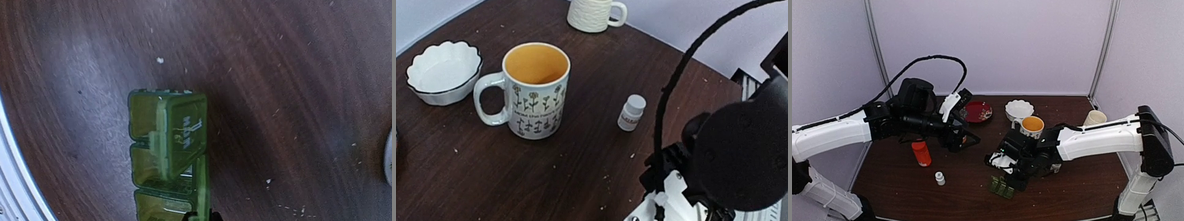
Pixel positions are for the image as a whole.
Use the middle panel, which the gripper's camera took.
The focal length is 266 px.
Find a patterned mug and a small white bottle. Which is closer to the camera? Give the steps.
Patterned mug: pixel (535, 87), depth ≈ 30.2 cm
Small white bottle: pixel (631, 113), depth ≈ 41.0 cm
Depths: 30.2 < 41.0
Answer: patterned mug
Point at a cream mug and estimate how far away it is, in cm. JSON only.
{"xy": [594, 7], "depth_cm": 53.2}
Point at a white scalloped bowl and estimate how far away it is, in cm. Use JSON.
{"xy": [444, 72], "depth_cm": 42.5}
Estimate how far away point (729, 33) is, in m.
0.584
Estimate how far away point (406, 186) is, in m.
0.315
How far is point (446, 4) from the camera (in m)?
0.523
